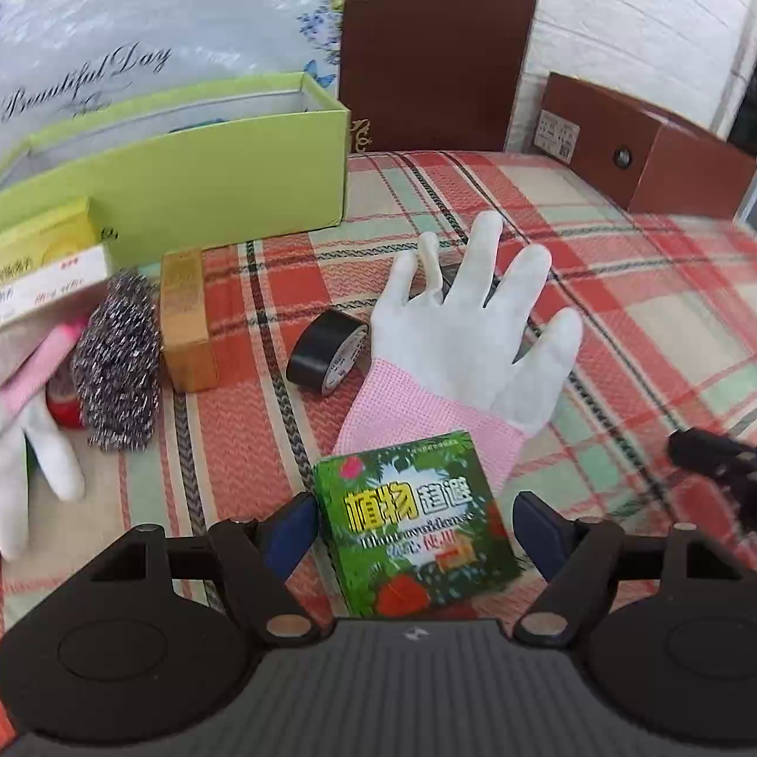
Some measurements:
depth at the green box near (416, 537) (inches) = 5.4
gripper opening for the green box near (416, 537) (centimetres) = 6.0
